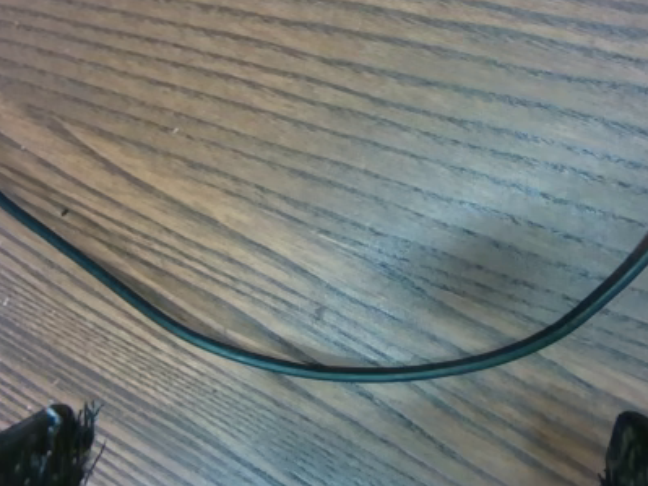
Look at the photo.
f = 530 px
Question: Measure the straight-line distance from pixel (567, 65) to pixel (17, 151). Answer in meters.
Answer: About 0.193 m

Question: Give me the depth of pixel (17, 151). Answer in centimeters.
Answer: About 20.0 cm

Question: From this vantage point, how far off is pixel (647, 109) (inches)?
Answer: About 5.6 in

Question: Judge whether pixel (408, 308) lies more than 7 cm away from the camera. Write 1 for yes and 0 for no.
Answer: 1

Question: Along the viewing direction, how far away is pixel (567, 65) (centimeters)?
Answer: About 15.0 cm

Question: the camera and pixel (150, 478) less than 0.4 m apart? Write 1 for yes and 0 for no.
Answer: 1

